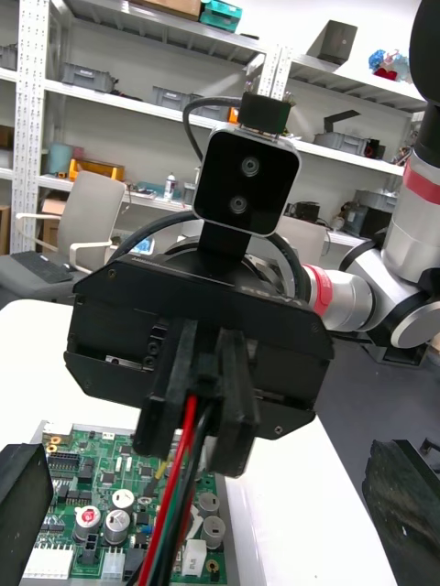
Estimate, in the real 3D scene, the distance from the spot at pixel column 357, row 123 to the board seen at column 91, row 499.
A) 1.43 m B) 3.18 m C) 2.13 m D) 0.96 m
B) 3.18 m
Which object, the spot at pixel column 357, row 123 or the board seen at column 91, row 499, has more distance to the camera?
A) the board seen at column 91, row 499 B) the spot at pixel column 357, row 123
B) the spot at pixel column 357, row 123
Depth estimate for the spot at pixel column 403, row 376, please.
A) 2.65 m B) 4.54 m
A) 2.65 m
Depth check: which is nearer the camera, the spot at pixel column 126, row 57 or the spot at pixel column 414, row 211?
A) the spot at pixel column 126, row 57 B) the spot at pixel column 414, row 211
B) the spot at pixel column 414, row 211
